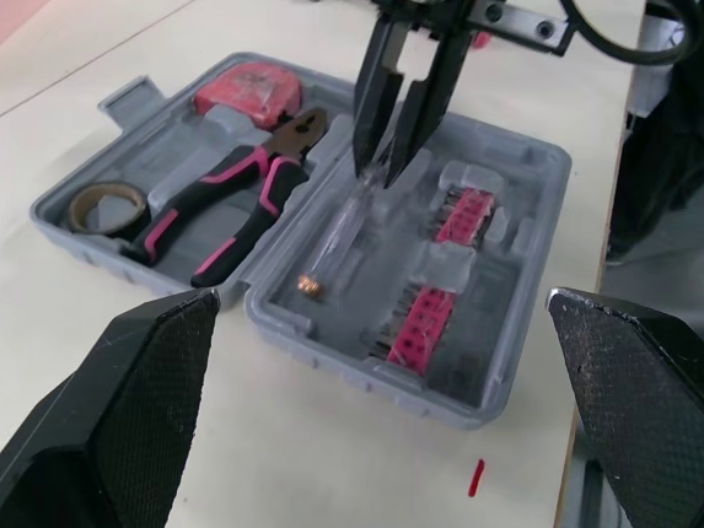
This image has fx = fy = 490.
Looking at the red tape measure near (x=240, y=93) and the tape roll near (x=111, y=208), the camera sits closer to the tape roll.
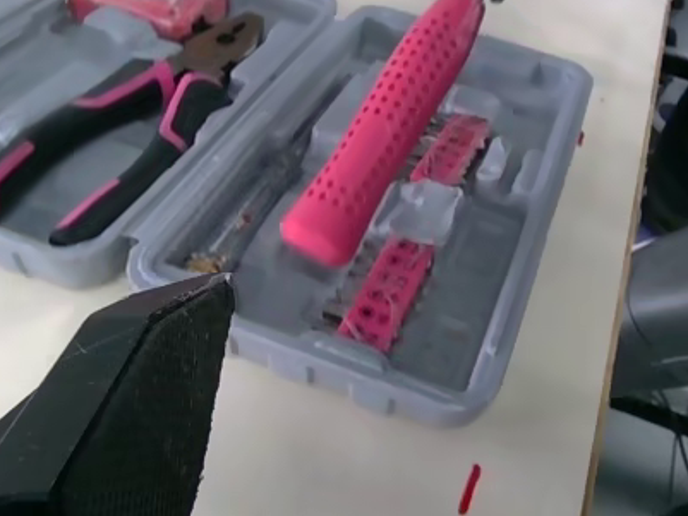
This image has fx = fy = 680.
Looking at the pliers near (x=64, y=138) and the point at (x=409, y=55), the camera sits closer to the point at (x=409, y=55).
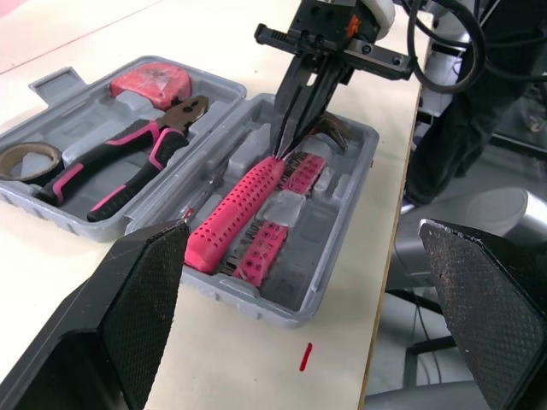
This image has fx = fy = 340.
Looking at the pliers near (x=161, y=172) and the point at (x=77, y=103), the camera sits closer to the pliers near (x=161, y=172).
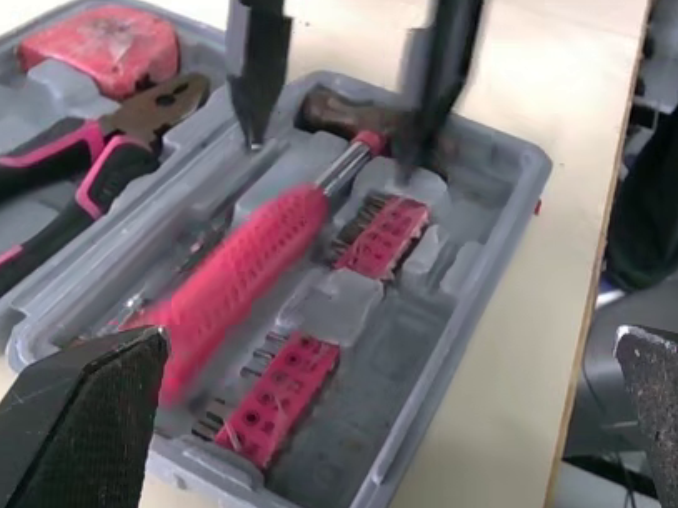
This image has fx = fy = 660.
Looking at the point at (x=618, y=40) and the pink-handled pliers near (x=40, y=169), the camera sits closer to the pink-handled pliers near (x=40, y=169).
